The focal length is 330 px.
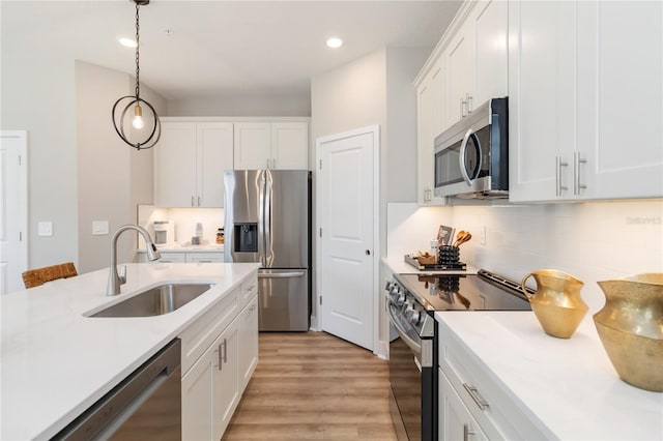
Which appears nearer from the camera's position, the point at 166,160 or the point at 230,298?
the point at 230,298

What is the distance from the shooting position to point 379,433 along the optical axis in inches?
78.3

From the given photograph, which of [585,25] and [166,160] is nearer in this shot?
[585,25]

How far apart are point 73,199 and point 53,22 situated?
5.19 ft

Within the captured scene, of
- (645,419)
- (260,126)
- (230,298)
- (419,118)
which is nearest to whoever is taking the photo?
(645,419)

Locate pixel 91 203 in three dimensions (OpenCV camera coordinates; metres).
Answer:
(-2.50, -0.18, 3.44)

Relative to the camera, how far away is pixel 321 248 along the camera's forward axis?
363cm

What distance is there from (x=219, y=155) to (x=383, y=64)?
2.26 metres

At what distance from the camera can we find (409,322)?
5.23 ft

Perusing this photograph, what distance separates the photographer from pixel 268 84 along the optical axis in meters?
4.05

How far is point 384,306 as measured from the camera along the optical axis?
3.00 metres

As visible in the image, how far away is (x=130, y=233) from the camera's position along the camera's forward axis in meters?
3.71

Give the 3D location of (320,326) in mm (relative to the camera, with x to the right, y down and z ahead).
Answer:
(-122, 1189, 3684)

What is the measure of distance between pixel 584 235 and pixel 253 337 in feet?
7.07

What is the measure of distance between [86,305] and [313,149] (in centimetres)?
277

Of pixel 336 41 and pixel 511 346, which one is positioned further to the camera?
pixel 336 41

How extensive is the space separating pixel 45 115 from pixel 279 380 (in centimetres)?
346

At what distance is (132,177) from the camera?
12.1 ft

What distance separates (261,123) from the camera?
4082 mm

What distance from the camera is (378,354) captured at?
3027mm

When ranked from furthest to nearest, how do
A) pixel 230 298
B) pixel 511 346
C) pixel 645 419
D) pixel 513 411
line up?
pixel 230 298 → pixel 511 346 → pixel 513 411 → pixel 645 419

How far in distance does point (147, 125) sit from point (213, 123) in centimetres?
77

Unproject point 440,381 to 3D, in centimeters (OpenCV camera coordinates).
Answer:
(45, 66, 135)
